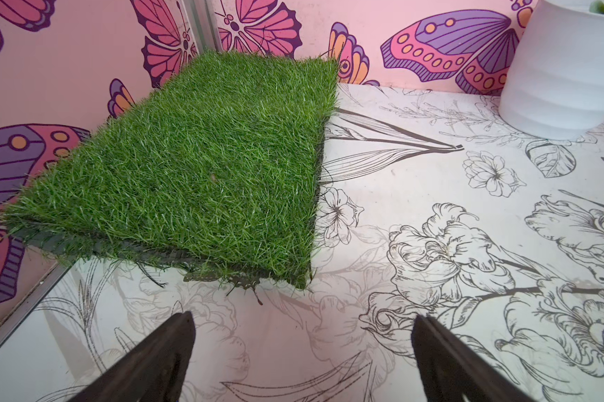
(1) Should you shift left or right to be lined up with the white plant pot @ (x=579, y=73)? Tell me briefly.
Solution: Easy: right.
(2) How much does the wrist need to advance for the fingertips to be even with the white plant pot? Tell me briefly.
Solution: Roughly 18 centimetres.
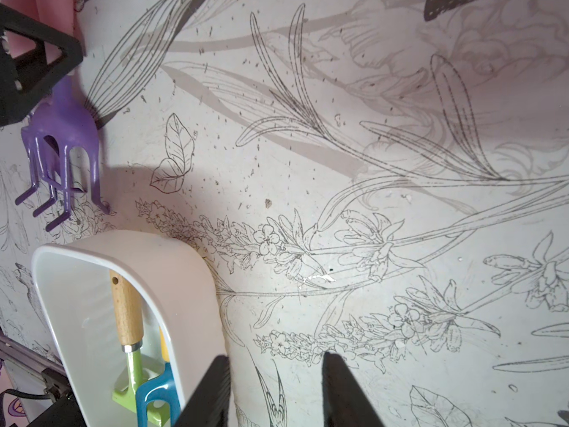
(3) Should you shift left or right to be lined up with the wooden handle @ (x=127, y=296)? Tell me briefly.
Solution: Easy: left.
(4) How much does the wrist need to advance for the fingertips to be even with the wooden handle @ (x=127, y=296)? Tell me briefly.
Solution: Roughly 14 centimetres.
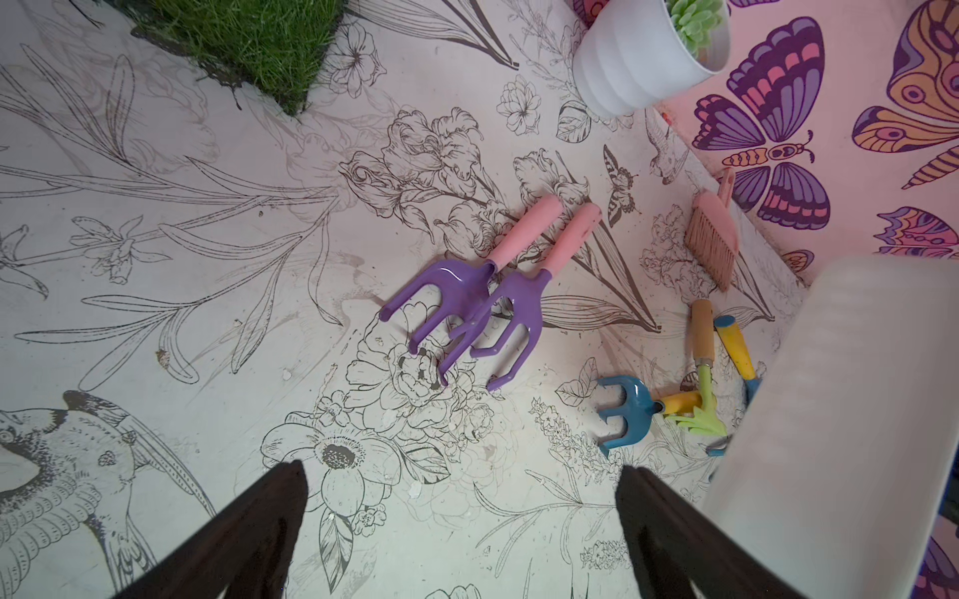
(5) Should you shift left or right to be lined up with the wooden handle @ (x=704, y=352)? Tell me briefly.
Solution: Easy: right.
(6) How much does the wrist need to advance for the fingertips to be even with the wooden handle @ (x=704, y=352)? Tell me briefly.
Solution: Roughly 29 centimetres.
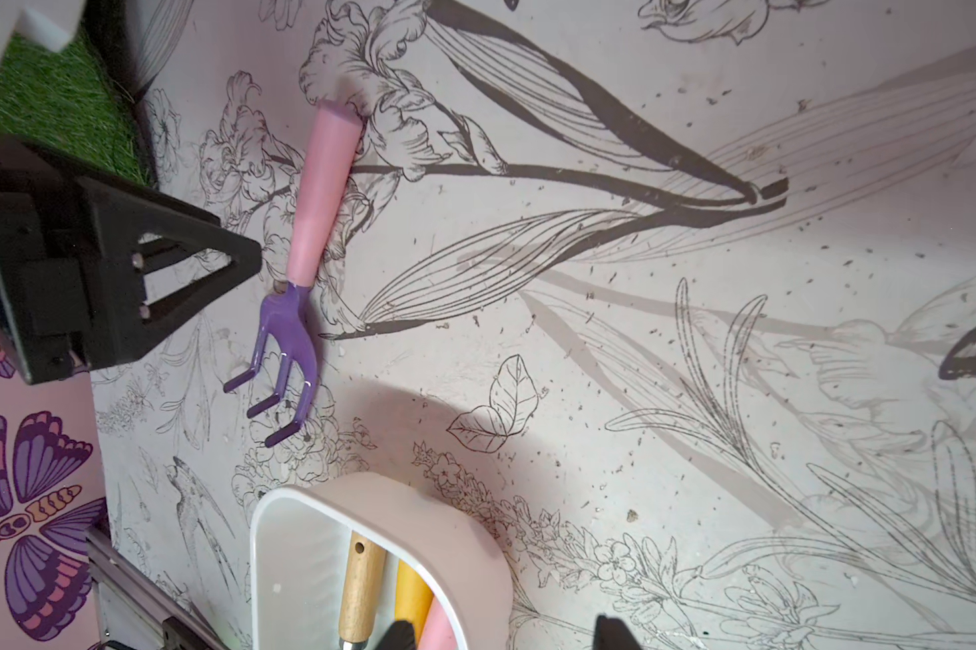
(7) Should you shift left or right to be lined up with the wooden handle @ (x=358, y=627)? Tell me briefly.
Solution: Easy: left.
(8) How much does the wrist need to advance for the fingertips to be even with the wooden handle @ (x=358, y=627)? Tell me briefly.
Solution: Roughly 14 centimetres.
